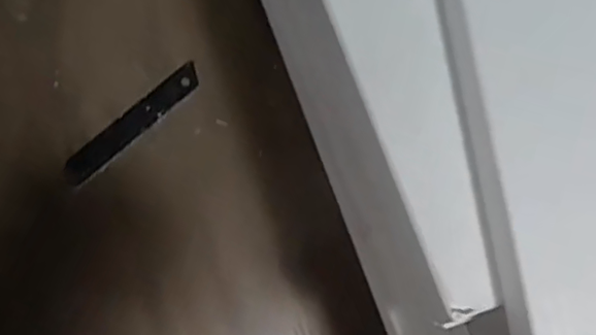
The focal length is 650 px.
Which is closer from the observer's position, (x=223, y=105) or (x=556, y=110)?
(x=223, y=105)

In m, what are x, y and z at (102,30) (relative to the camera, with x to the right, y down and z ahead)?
(-0.115, -0.080, 0.379)

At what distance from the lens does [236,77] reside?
0.386m

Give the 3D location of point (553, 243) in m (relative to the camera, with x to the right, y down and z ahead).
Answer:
(0.298, 0.089, 0.752)

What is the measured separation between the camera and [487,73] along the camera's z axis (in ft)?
2.418

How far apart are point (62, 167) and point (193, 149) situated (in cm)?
7.4

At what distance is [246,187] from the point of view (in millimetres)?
377

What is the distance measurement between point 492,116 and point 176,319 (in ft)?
1.663

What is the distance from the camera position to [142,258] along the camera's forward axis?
1.204 ft

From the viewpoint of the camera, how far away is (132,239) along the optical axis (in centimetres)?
36.8

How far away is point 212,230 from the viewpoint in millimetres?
373

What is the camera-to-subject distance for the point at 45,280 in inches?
14.11

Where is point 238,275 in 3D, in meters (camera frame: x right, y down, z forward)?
(-0.034, 0.061, 0.368)

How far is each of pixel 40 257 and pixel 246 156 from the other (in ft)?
0.416

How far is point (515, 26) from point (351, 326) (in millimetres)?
501

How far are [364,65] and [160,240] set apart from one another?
0.209 meters

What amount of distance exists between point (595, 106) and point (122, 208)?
593 millimetres

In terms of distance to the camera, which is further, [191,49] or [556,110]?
[556,110]

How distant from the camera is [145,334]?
35.0 cm

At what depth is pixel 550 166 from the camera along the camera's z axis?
757 millimetres
